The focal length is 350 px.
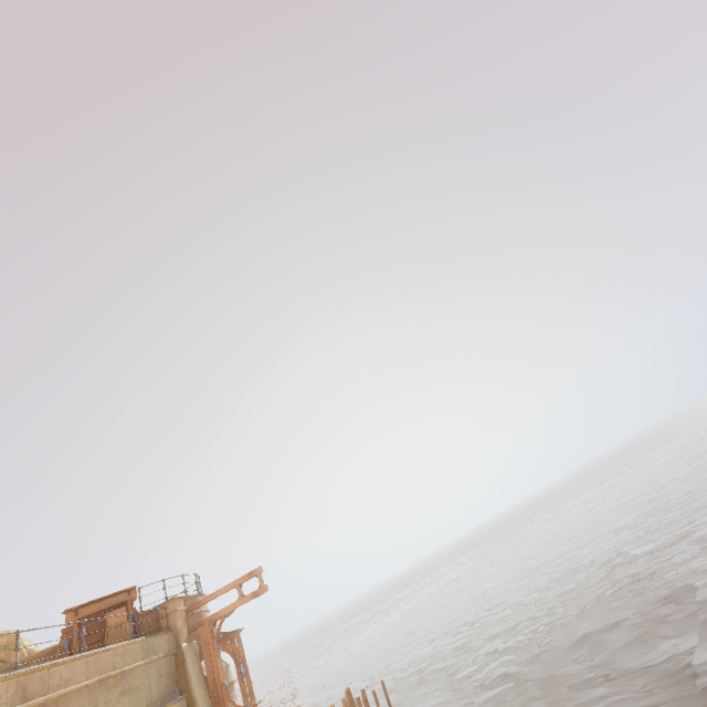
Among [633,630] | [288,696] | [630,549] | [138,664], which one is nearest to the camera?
[138,664]

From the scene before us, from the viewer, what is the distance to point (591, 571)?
26.0 meters

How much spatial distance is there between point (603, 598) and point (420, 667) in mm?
15112

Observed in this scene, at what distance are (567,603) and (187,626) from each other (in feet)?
73.5

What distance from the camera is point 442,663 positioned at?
2495 cm

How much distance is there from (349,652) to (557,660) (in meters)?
51.3

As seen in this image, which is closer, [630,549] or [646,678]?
[646,678]

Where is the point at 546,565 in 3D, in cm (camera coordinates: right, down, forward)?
(1997, 2192, 3662)

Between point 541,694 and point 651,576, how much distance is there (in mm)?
10226

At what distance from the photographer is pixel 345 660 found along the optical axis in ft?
164

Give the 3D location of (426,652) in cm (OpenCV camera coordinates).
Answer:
(623, 2536, 3000)

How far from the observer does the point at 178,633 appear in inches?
554

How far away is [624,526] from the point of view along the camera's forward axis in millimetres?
33719

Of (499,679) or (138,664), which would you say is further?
(499,679)

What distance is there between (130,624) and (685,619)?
20.7m

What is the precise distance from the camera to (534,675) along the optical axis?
1611 centimetres

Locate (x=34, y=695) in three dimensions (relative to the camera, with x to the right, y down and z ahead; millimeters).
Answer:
(-7698, 8259, 8539)

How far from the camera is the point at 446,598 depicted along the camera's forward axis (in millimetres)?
52594

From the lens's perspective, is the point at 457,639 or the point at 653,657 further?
the point at 457,639

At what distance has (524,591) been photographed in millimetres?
31344

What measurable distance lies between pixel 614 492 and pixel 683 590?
56817 mm

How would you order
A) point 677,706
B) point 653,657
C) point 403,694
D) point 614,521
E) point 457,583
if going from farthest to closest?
point 457,583 → point 614,521 → point 403,694 → point 653,657 → point 677,706

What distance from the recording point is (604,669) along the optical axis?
13508 millimetres
